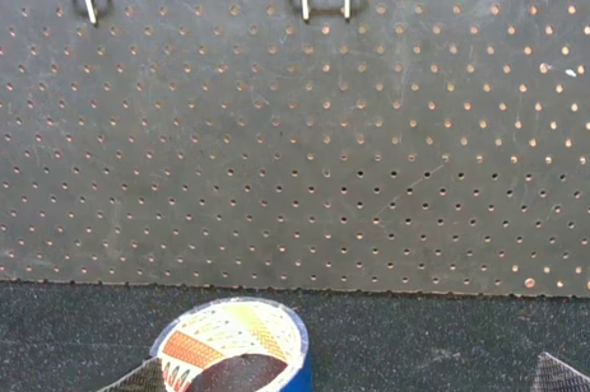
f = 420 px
lateral correction for the blue tape roll near column 235, row 374: left 3.2 inches
approach-axis distance from fingertips to the blue tape roll near column 235, row 374: 5.1 inches
wrist-cam vertical offset from the gripper's centerline to the blue tape roll near column 235, row 374: down 5.8 inches
